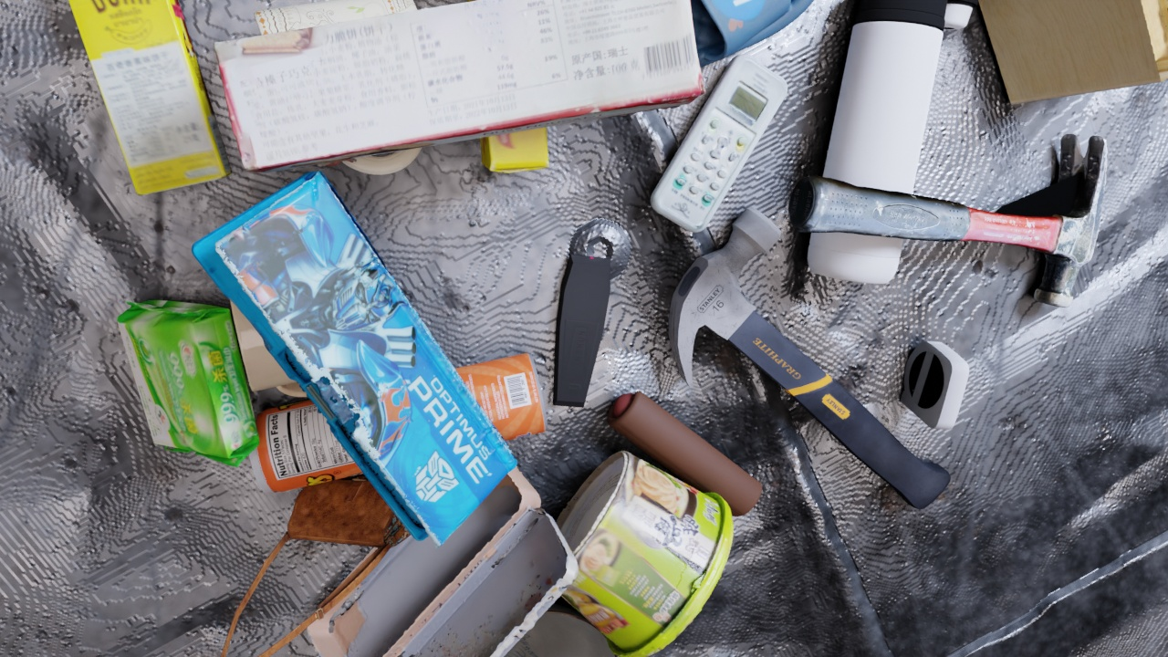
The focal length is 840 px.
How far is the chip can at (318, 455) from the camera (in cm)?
63.1
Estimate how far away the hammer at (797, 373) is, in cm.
70.3
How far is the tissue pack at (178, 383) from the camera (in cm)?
58.2
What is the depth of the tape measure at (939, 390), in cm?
70.3
